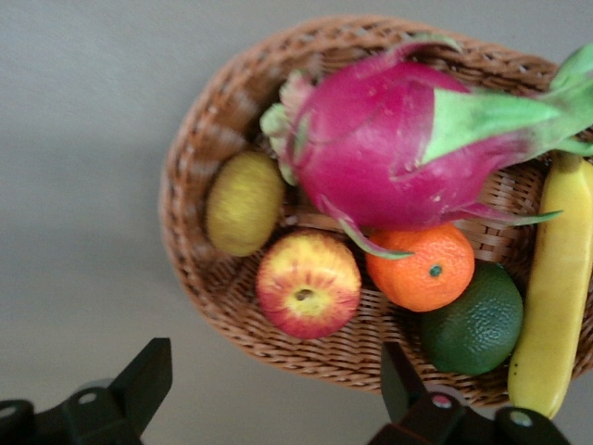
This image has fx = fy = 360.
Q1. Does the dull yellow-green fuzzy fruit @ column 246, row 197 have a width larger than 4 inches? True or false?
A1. false

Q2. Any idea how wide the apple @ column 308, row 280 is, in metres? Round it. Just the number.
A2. 0.07

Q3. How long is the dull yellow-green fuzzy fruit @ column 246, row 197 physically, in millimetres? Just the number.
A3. 65

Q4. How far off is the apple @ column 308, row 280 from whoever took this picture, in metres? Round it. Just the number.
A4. 0.22

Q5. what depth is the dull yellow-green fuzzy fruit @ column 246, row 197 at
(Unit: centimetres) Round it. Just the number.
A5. 21

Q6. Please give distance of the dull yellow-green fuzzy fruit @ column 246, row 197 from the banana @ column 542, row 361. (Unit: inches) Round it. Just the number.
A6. 9

